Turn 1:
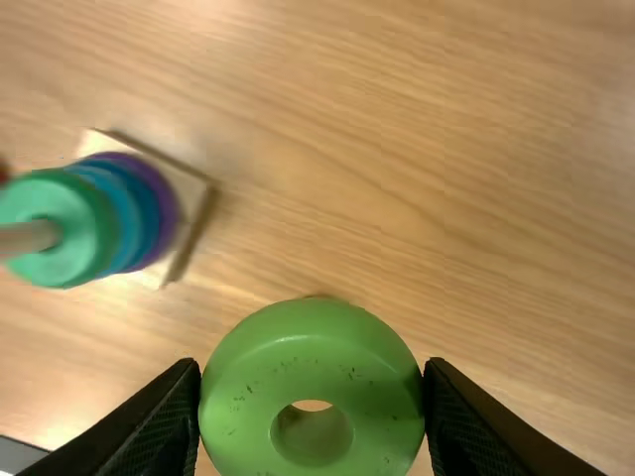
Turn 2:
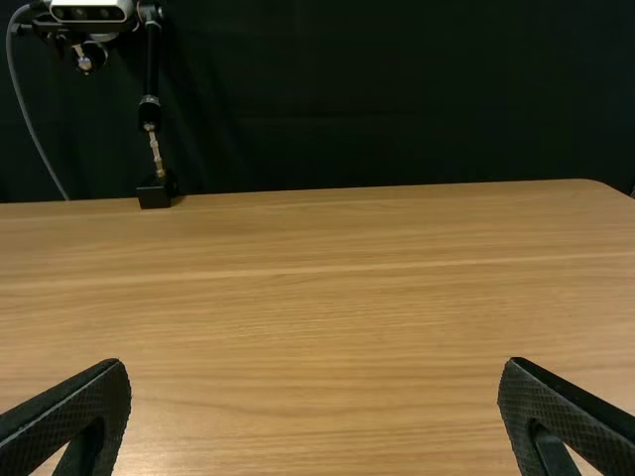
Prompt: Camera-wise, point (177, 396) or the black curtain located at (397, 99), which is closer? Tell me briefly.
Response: It looks like point (177, 396) is nearer.

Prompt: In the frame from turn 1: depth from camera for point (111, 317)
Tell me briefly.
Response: Roughly 11.6 inches.

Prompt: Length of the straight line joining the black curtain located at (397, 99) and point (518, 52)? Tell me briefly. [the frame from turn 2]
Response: Estimated: 8.4 inches.

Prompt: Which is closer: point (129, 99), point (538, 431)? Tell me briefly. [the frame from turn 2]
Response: Should be point (538, 431).

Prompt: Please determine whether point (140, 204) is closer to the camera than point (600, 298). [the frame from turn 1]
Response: Yes.

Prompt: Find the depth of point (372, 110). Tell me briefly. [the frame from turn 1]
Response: I'd estimate 10.3 inches.

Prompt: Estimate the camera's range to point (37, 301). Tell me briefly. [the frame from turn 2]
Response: Maybe 15.5 inches.

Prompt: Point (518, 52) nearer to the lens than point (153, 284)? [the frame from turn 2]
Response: No.

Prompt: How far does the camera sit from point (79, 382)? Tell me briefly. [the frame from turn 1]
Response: Close to 12.0 inches.

